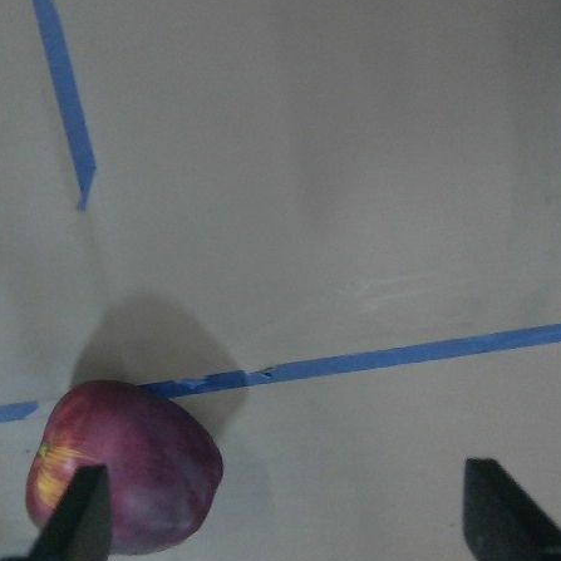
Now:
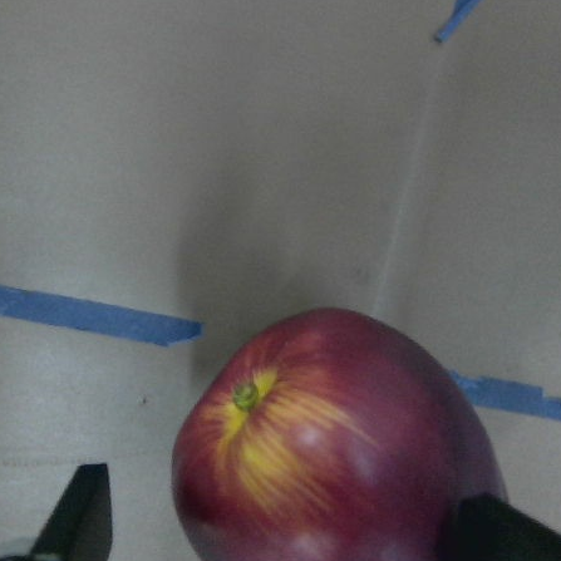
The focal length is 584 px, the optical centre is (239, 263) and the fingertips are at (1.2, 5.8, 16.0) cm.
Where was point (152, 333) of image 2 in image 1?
[14, 415]
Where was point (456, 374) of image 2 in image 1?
[189, 379]
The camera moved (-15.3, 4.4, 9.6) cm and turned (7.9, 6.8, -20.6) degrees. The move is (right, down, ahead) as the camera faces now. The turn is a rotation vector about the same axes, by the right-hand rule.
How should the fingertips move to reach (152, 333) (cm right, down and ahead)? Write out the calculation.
In image 1: (14, 415)
Lens distortion: small
Corrected for the turn = (14, 415) rotated by (-7.9, -6.8, 20.6) degrees = (-138, 402)
Disparity in x = -138 - 152 = -290 px
Pixels from centre = -138 - 239 = -377 px
Depth = (focal length * move right - pixels from centre * move ahead) / disparity = (584 * (-15.3) - (-377) * 9.6) / (-290) = (-8935.2 - (-3619.2)) / (-290) = -5316 / (-290) = 18.3 cm
Right of the camera = (x - centre x) * depth / focal length = (152 - 239) * 18.3 / 584 = -2.7 cm
Down from the camera = (y - centre y) * depth / focal length = (333 - 263) * 18.3 / 584 = 2.2 cm
From the fingertips = (right, down, depth) - fingertips = (-2.7, 2.2, 18.3) - (1.2, 5.8, 16.0) = (-3.9, -3.6, 2.3) cm
If I closed now, would that point be between the fingertips? no
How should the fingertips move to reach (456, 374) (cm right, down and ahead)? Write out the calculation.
In image 1: (189, 379)
Lens distortion: small
Corrected for the turn = (189, 379) rotated by (-7.9, -6.8, 20.6) degrees = (61, 428)
Disparity in x = 61 - 456 = -395 px
Pixels from centre = 61 - 239 = -178 px
Depth = (focal length * move right - pixels from centre * move ahead) / disparity = (584 * (-15.3) - (-178) * 9.6) / (-395) = (-8935.2 - (-1708.8)) / (-395) = -7226.4 / (-395) = 18.3 cm
Right of the camera = (x - centre x) * depth / focal length = (456 - 239) * 18.3 / 584 = 6.8 cm
Down from the camera = (y - centre y) * depth / focal length = (374 - 263) * 18.3 / 584 = 3.5 cm
From the fingertips = (right, down, depth) - fingertips = (6.8, 3.5, 18.3) - (1.2, 5.8, 16.0) = (5.6, -2.3, 2.3) cm
If I closed now, would that point be between the fingertips? no
